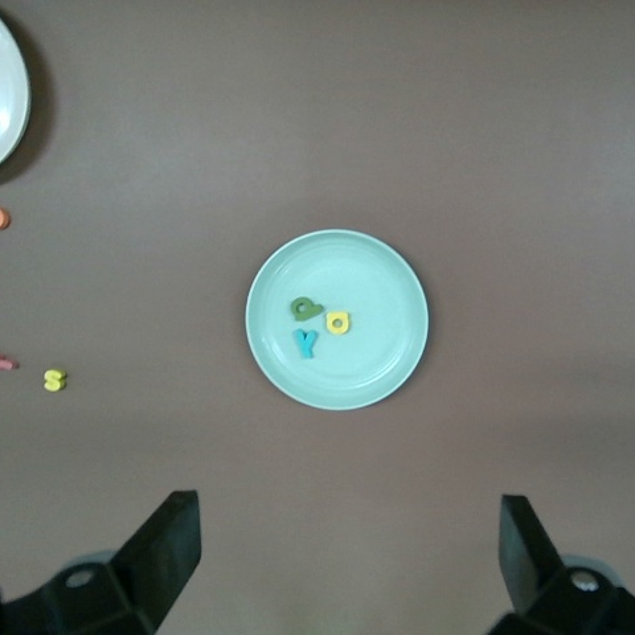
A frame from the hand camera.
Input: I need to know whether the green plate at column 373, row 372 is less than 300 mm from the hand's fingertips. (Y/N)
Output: N
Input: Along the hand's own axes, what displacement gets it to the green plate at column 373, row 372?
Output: left by 2 mm / down by 49 mm / forward by 419 mm
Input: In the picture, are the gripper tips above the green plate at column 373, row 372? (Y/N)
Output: N
